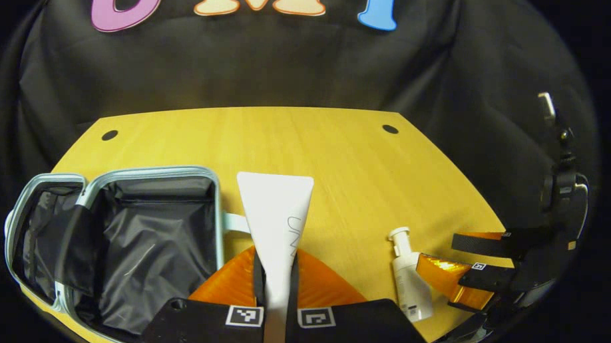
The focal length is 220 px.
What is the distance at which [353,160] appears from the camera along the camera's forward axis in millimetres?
483

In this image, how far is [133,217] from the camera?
9.68 inches

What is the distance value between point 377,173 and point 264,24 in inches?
20.58

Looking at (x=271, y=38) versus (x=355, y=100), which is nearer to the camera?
(x=271, y=38)

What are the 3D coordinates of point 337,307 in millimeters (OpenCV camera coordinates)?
(15, 62, 68)

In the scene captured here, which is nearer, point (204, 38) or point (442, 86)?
point (204, 38)

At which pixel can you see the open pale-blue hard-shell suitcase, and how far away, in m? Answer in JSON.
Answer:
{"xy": [123, 238], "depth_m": 0.220}

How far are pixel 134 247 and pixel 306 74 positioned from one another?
0.649 m

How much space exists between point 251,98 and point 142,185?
45.5 cm

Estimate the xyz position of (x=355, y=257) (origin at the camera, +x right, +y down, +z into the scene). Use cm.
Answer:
(7.9, 14.8, 29.3)

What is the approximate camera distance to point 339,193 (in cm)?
39.5

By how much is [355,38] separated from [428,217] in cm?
59.6

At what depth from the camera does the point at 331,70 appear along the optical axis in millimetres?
598

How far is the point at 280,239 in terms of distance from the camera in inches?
4.99

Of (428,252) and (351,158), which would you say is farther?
(351,158)

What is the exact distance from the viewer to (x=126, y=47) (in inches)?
12.75

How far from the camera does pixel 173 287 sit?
0.647ft

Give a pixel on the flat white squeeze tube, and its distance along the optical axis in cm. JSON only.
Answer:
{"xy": [277, 219], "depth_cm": 13.4}

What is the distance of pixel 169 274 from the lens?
0.209 metres
